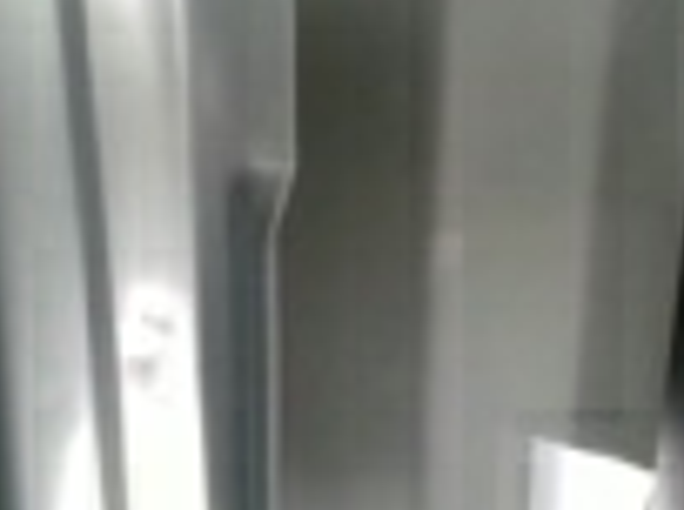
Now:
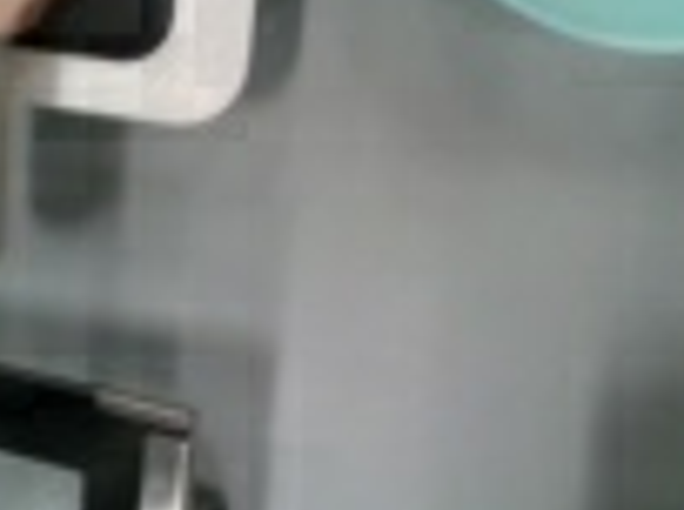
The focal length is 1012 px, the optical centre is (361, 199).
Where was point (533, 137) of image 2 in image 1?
out of view
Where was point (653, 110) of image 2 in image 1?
out of view
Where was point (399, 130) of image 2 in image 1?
out of view
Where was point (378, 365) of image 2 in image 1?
out of view
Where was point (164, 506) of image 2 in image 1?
out of view
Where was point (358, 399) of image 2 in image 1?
out of view
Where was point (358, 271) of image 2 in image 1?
out of view
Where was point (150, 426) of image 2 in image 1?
out of view
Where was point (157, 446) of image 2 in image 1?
out of view
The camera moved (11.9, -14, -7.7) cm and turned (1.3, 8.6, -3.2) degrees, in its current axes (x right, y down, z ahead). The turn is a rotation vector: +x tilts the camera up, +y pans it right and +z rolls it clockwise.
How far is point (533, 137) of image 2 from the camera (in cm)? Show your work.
In image 1: out of view, so can't triangulate
Depth by eye ≈ 28.3 cm
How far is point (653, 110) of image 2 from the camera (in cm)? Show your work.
In image 1: out of view, so can't triangulate
Depth by eye ≈ 27.6 cm
